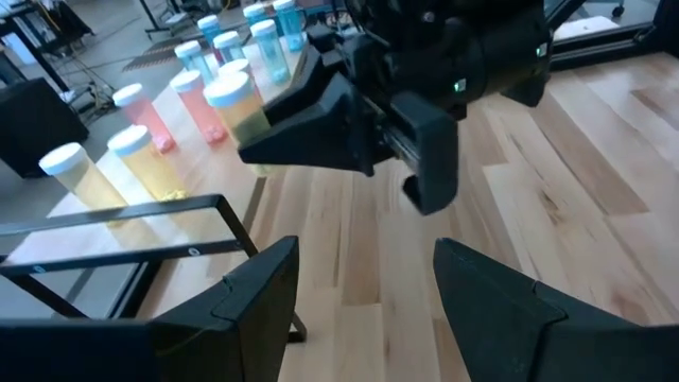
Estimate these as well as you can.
From the gripper's perspective, how far above or below its aim is the pink bottle at (131, 100)? Answer in a sentence.
Relative to where the jaws point in the wrist view, the pink bottle at (131, 100) is 0.031 m up.
In the wrist camera image, what side-to-side and up-down translation aligns the tool tip with the white cap at (67, 155)? Answer in a sentence.
The horizontal and vertical correction to target the white cap at (67, 155) is 0.193 m to the left and 0.002 m up.
how much further does the gripper need to advance to be level with the pink bottle at (131, 100)
Answer in a sentence.
The forward distance from the fingertips along the gripper's pointing direction to the pink bottle at (131, 100) is 0.205 m.
